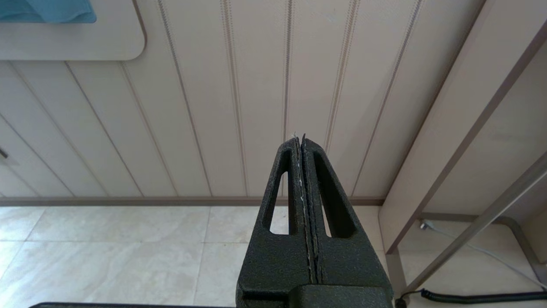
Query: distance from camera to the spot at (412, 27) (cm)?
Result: about 55.5 cm
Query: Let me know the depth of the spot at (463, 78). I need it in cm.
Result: about 54.7 cm
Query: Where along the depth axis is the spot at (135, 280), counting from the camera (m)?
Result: about 0.815 m
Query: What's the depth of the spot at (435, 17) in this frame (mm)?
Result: about 541 mm
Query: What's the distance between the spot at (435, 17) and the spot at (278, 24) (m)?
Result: about 0.300 m
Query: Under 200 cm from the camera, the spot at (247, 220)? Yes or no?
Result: yes
